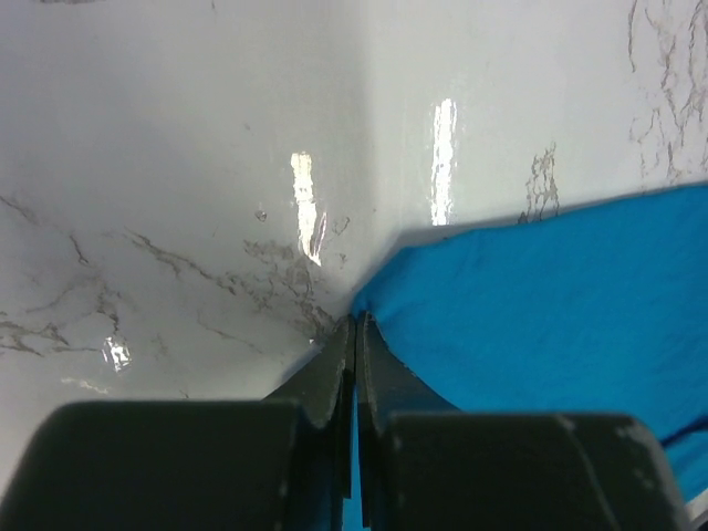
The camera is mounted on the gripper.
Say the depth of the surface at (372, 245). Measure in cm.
~14.4cm.
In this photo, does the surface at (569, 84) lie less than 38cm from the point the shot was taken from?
Yes.
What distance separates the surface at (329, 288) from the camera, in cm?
~14.3cm.
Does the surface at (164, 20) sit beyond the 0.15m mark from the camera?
No.
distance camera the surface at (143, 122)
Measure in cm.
~10.1cm.
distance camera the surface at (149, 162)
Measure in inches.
~4.1in.
